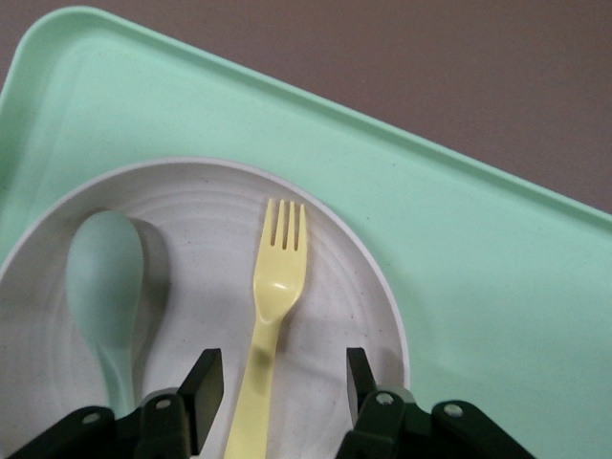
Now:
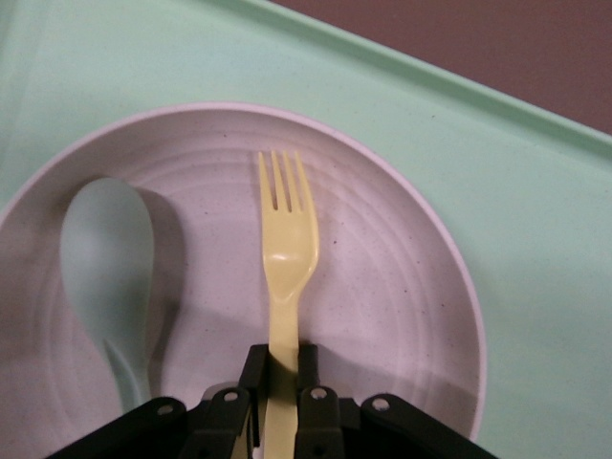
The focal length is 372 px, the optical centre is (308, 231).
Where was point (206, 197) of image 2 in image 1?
[189, 229]
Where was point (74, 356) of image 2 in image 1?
[71, 356]
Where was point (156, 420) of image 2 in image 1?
on the gripper
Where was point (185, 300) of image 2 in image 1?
[168, 314]
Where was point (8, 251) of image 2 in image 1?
[24, 266]
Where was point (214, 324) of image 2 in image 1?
[191, 336]
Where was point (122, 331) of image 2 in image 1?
[112, 337]
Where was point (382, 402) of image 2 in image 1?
on the gripper
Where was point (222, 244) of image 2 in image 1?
[201, 268]
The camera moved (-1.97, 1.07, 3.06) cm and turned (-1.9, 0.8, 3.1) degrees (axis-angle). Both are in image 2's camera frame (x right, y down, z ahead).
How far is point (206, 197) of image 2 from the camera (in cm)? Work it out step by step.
Same point in image 1: (189, 229)
Lens distortion: small
Without the rotation = (189, 229) rotated by (1.9, -0.8, -3.1) degrees = (183, 223)
Shift in y = 223 - 197 = 26 px
Pixels from centre = 223 - 231 = -8 px
Depth = (focal length × move down - pixels from centre × move ahead) / shift = (372 × 1.07 - (-8) × 3.06) / 26 = (398.04 - (-24.48)) / 26 = 422.52 / 26 = 16.3 cm
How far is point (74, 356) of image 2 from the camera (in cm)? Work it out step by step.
Same point in image 1: (71, 356)
Lens distortion: small
Without the rotation = (71, 356) rotated by (1.9, -0.8, -3.1) degrees = (73, 356)
Shift in x = 73 - 74 = -1 px, too small to triangulate
Depth ≈ 16.0 cm
